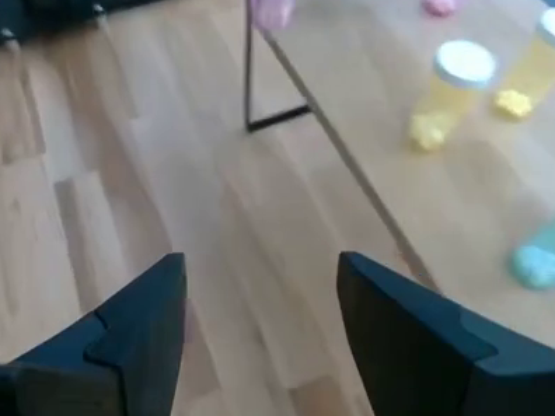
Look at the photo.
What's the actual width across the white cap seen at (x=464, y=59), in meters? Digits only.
0.028
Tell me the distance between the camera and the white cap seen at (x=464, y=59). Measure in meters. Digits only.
0.217
